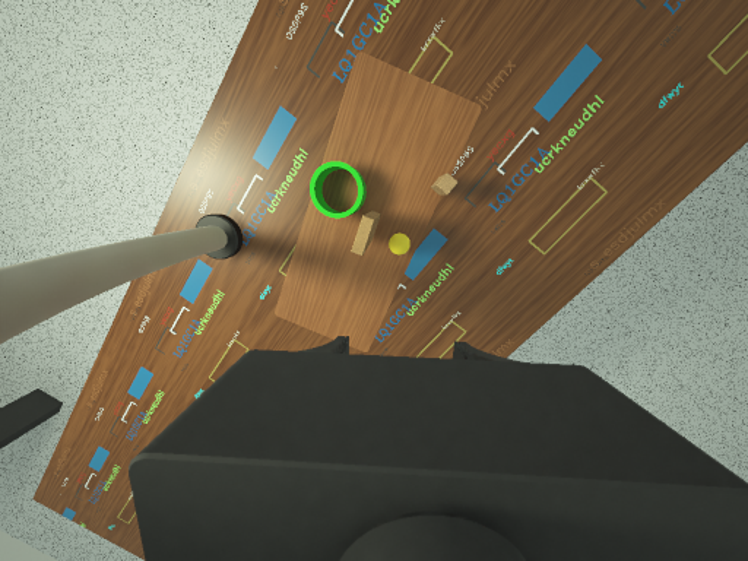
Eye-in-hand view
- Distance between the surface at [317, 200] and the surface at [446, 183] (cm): 21.7
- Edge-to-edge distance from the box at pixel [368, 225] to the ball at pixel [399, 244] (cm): 3.2
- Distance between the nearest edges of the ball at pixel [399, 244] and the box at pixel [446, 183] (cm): 9.2
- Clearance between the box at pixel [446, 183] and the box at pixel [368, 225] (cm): 10.1
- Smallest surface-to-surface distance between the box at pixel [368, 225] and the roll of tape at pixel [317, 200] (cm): 2.1
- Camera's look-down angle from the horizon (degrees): 72
